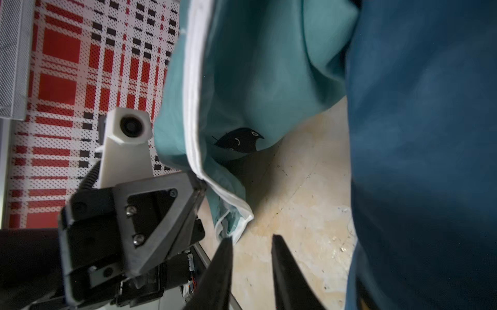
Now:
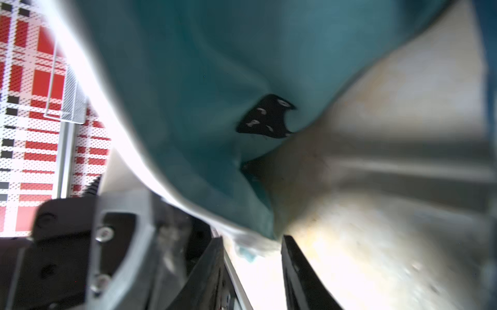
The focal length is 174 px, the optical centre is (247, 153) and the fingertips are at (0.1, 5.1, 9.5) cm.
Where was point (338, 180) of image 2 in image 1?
[293, 185]
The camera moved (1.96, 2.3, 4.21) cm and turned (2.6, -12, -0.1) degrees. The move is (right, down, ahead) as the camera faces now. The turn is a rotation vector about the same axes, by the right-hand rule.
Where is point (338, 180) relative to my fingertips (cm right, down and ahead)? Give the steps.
In image 1: (293, 185)
Lens distortion: small
Corrected for the turn = (293, 185) rotated by (-2.6, 12, 0.1) degrees = (336, 196)
Disparity in y = 196 - 180 = 16 px
Pixels from centre = 196 - 153 = 43 px
Depth = (focal length * move down - pixels from centre * move ahead) / disparity = (174 * 2.3 - 43 * 4.21) / 16 = (400.2 - 181.03) / 16 = 219.17 / 16 = 13.7 cm
Right of the camera = (x - centre x) * depth / focal length = (338 - 247) * 13.7 / 174 = 7.2 cm
Down from the camera = (y - centre y) * depth / focal length = (180 - 153) * 13.7 / 174 = 2.1 cm
From the fingertips = (right, down, depth) - fingertips = (7.2, 2.1, 13.7) - (0.1, 5.1, 9.5) = (7.1, -3.0, 4.2) cm
Would the fingertips close on that exact spot? no
